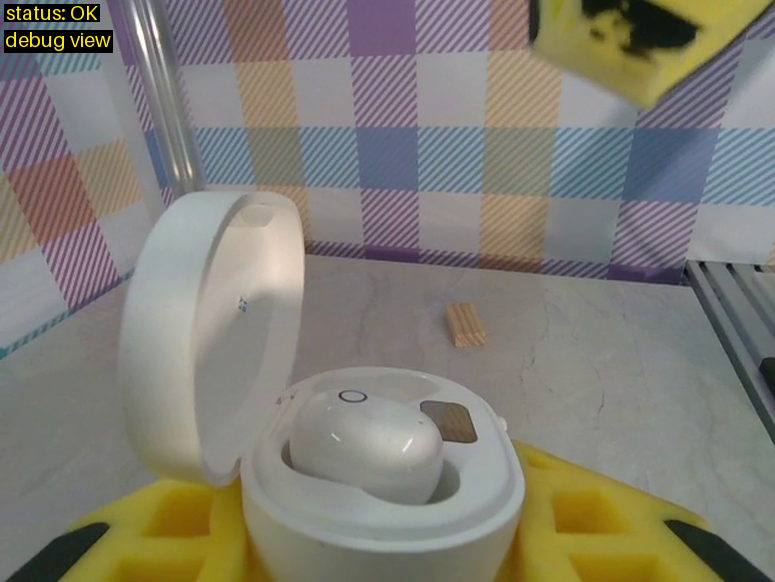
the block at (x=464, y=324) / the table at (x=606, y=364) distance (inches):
5
